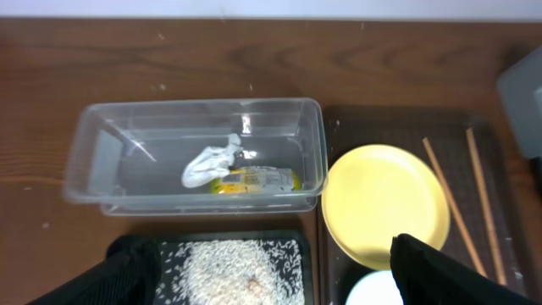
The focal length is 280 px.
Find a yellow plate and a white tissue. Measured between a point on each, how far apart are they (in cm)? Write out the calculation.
Yellow plate: at (383, 195), depth ≈ 42.0 cm
White tissue: at (207, 166), depth ≈ 40.2 cm
Gap across the image ≈ 26.8 cm
Depth gap = 42.0 − 40.2 = 1.8 cm
Straight-line distance = √(gap across the image² + depth gap²) = √(26.8² + 1.8²) = 26.9 cm
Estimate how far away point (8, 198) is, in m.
0.424
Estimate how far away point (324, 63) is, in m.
0.513
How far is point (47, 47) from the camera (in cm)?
53.2
